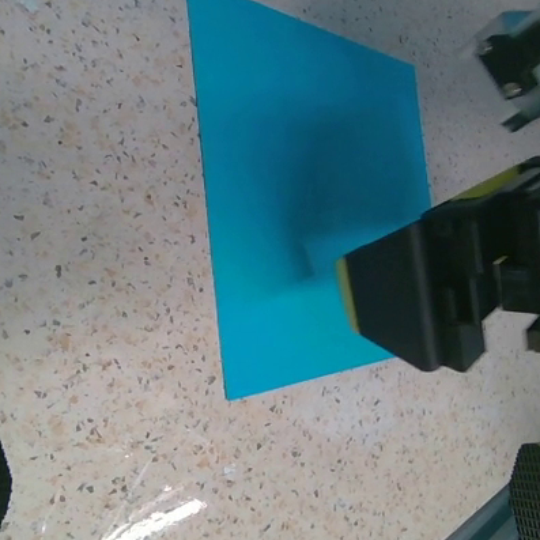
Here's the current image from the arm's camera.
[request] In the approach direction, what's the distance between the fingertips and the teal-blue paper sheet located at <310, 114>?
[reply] 0.224 metres
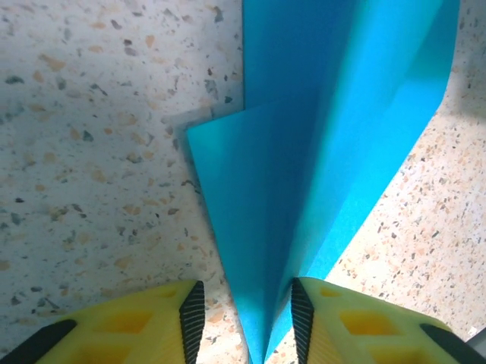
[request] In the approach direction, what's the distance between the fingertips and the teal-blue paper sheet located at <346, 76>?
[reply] 0.036 metres
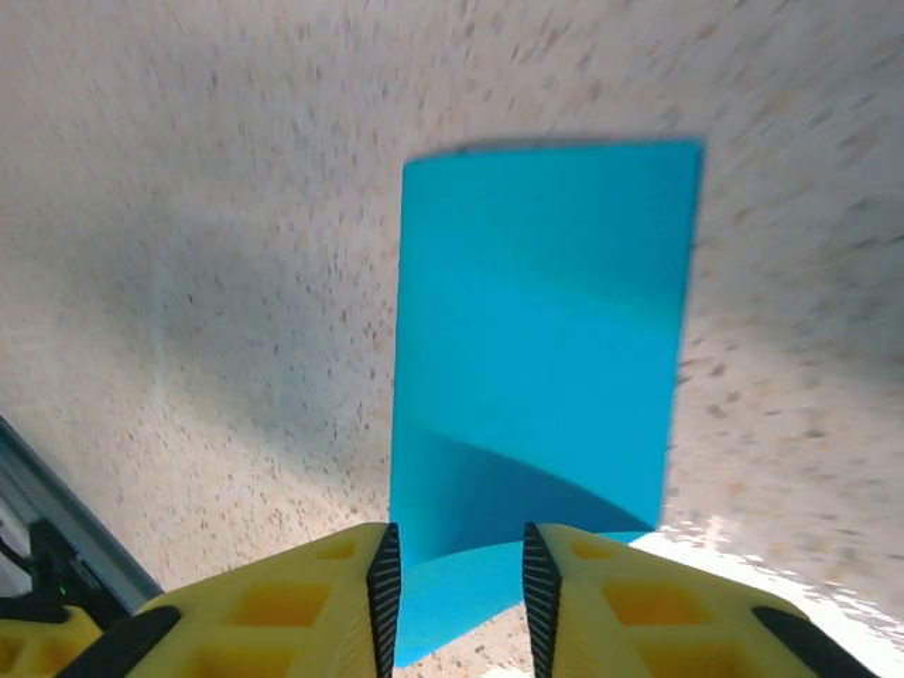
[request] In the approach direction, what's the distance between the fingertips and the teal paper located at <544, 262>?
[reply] 0.086 metres
